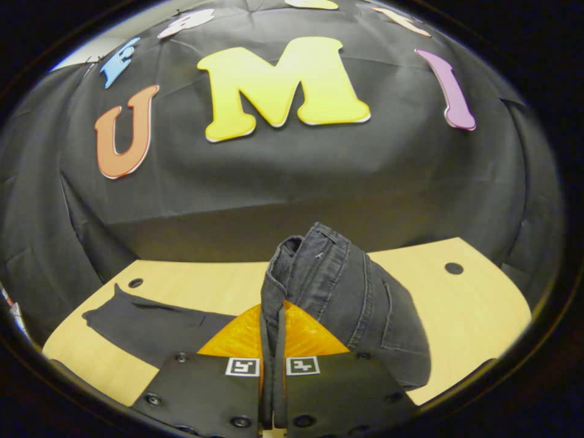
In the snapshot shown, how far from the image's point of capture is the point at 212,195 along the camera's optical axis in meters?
0.415

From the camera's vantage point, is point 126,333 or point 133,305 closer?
point 126,333

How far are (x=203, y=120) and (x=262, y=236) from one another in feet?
1.117

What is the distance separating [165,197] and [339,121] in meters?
0.455

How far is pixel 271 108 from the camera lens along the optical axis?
0.338 meters

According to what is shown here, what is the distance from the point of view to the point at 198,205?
42.6 cm

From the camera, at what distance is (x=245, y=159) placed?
0.380 metres

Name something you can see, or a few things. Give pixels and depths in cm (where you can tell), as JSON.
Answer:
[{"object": "waist", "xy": [325, 280]}, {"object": "wooden table", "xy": [458, 317]}, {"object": "legs", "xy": [148, 326], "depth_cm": 25.4}]

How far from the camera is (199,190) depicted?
41.1 cm

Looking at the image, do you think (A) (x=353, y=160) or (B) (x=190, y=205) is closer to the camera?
(A) (x=353, y=160)

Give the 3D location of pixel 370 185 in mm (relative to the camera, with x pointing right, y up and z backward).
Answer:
(169, 81, -393)

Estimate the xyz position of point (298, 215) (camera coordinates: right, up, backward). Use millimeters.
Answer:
(16, 10, -431)

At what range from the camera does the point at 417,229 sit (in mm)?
454

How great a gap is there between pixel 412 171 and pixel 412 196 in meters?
0.067

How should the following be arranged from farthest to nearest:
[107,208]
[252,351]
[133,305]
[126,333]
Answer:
[107,208]
[133,305]
[126,333]
[252,351]

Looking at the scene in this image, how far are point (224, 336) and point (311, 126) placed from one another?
396mm

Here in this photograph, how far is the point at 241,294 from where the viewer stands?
15.19 inches

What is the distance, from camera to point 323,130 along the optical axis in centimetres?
35.2
